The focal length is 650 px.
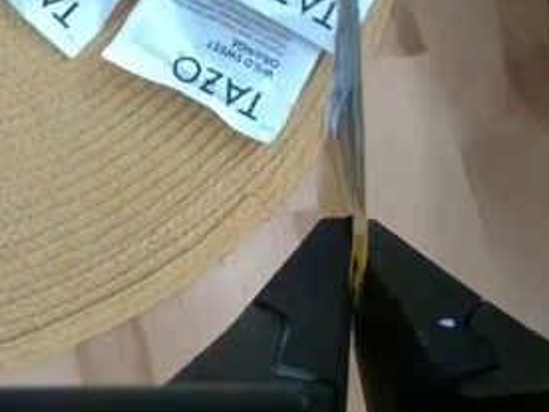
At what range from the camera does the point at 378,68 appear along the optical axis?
0.227 meters

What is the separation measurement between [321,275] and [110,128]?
0.156m

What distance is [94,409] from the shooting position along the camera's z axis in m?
0.036

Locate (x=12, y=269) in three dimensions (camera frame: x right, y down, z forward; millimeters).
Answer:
(-86, 21, 220)

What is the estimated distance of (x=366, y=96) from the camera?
0.227 m

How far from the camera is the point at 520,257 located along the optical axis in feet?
0.726

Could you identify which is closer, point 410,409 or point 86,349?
point 410,409

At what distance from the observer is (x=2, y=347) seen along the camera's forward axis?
219 millimetres

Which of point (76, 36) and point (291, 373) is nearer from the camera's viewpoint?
point (291, 373)

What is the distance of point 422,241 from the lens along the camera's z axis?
0.222 metres

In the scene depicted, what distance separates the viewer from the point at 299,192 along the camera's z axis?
0.223 meters

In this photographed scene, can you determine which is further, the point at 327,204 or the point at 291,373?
the point at 327,204

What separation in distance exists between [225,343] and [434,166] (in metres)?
0.170

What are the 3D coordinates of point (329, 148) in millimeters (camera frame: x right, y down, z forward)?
(18, -19, 214)

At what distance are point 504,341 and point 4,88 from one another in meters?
0.204

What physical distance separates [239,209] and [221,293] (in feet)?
0.093

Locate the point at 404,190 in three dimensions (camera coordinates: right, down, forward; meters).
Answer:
(0.045, -0.006, 0.223)

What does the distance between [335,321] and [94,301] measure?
162 millimetres

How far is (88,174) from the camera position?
222 millimetres

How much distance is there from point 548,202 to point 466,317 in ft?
0.553

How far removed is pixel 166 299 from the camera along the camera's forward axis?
0.723 ft
